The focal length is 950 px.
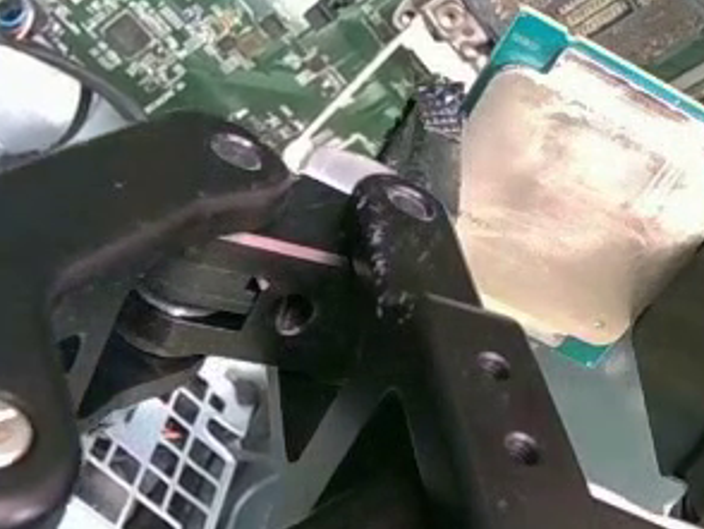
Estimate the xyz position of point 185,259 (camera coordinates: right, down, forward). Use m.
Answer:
(-0.017, 0.000, 0.104)

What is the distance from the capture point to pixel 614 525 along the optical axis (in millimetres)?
83

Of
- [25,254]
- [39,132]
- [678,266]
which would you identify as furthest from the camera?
[39,132]

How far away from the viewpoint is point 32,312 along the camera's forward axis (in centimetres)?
7.6

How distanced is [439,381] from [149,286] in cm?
3.7

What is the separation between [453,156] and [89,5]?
197mm

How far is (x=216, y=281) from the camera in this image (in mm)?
106

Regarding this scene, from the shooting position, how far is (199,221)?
3.84 inches

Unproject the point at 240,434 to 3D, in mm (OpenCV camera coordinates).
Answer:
(-43, 68, 389)

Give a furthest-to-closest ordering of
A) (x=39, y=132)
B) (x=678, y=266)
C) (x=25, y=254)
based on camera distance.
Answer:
1. (x=39, y=132)
2. (x=678, y=266)
3. (x=25, y=254)

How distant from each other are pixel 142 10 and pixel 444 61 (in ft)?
0.30

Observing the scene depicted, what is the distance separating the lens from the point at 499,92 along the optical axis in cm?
13.3

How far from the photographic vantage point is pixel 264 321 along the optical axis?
10.9cm

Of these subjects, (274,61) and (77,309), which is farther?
(274,61)

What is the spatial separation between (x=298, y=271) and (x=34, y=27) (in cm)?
22.7

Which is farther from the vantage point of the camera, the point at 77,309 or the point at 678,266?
the point at 678,266

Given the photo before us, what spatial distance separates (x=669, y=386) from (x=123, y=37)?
0.726 ft

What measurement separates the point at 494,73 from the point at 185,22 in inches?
7.27

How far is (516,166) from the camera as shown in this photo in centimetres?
13.9

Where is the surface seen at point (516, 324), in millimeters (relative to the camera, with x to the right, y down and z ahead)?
(17, 6, 95)

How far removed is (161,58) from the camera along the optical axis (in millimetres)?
305

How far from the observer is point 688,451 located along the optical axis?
12.4 centimetres

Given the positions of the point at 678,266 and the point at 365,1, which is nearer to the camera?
the point at 678,266
